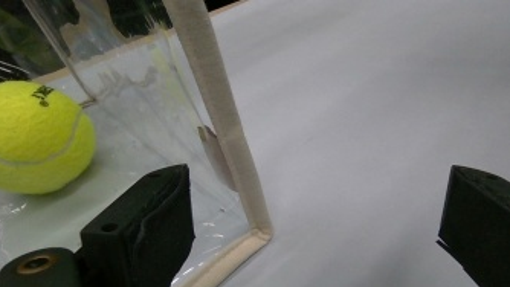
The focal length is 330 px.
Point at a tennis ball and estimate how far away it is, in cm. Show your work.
Position in the image: (32, 132)
Edge pixels: (32, 83), (32, 193)
Span in pixels = 193 - 83 = 110 px
Actual span ≈ 6.3 cm
Distance from the camera = focal length * actual span / span in pixels = 330 * 6.3 / 110 = 18.9 cm
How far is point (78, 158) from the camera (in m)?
0.204
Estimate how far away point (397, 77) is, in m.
0.282
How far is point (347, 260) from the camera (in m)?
0.156
